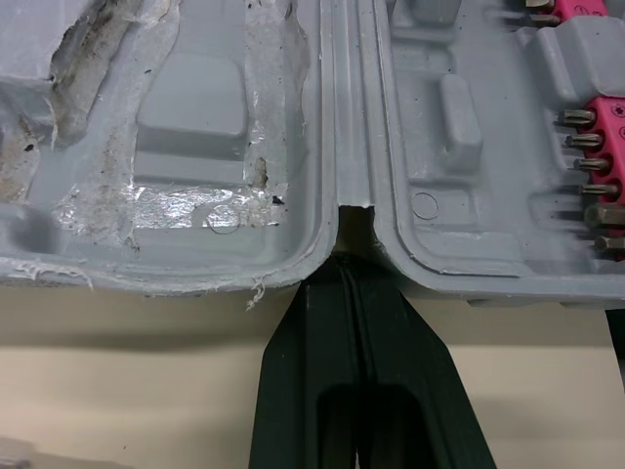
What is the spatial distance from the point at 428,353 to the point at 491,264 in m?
0.03

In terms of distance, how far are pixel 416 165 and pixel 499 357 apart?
5.3 centimetres

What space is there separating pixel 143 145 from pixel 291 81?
42 mm

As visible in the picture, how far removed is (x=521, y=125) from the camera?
0.374 ft

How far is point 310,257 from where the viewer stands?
0.07m

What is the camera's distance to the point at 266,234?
90 millimetres

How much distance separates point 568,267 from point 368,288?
66 millimetres

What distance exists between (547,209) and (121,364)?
0.12 metres

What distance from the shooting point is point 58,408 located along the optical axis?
0.09 m

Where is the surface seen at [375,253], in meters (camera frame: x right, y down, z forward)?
(0.013, 0.004, 0.080)

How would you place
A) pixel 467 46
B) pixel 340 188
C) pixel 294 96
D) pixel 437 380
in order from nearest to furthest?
pixel 437 380, pixel 340 188, pixel 294 96, pixel 467 46

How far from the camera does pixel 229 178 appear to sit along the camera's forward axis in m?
0.10

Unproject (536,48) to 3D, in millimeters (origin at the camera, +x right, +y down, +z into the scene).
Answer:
(72, -60, 120)

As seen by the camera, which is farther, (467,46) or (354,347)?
(467,46)

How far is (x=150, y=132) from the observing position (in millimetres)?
94

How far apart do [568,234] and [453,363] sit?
6.8 centimetres

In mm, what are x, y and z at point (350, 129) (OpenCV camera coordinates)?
(9, -24, 87)

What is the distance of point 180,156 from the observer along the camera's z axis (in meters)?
0.10

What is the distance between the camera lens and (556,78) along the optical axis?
0.383 ft

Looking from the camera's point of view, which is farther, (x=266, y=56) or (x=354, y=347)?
(x=266, y=56)

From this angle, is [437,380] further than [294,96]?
No

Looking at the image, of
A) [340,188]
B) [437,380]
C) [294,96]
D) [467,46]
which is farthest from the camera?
[467,46]

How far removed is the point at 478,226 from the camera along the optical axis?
101mm
